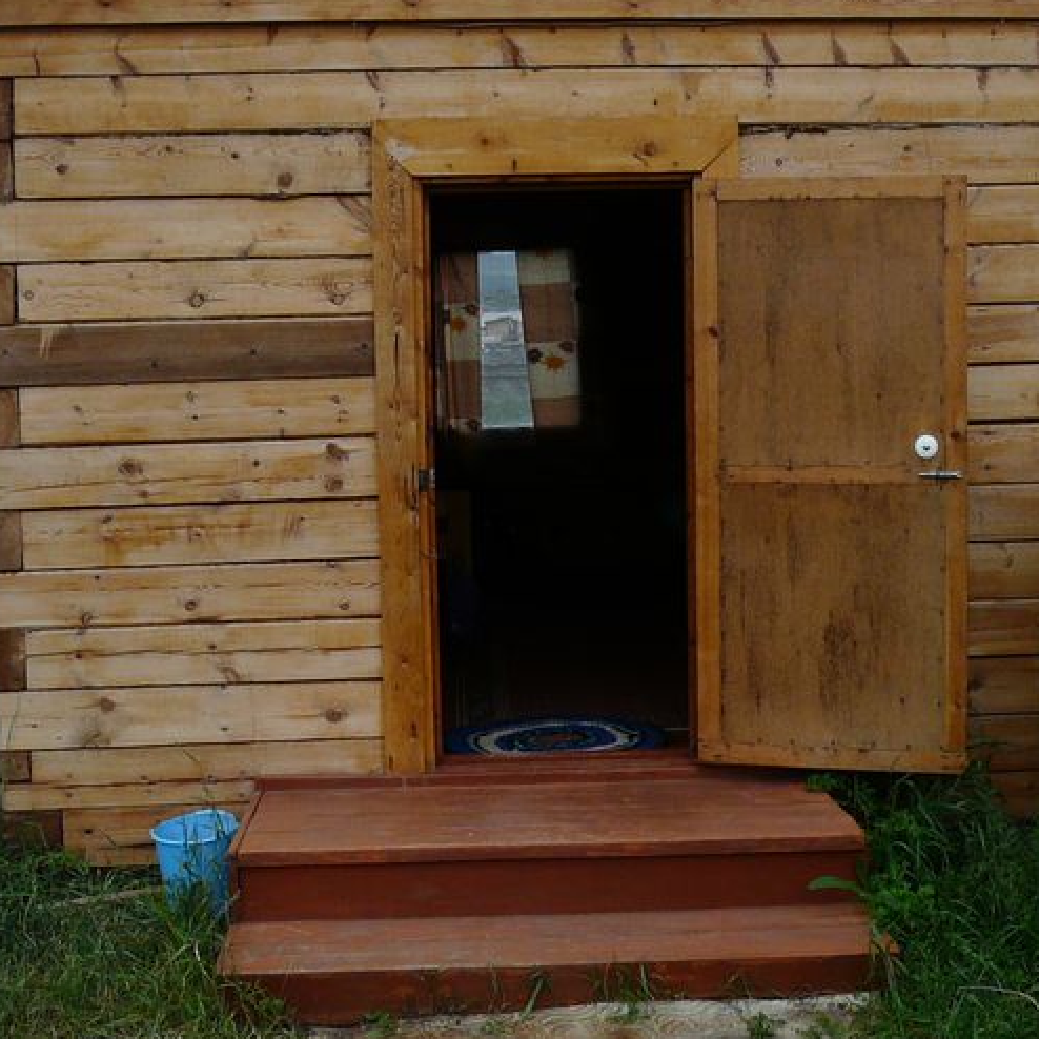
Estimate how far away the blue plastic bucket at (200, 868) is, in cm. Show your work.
Edges: (218, 807), (218, 916)
Actual size ~ 32.6 cm
Size in pixels = 916 - 807 = 109 px
Focal length ~ 1520 px
Distance = focal length * actual size / size in pixels = 1520 * 32.6 / 109 = 454.6 cm
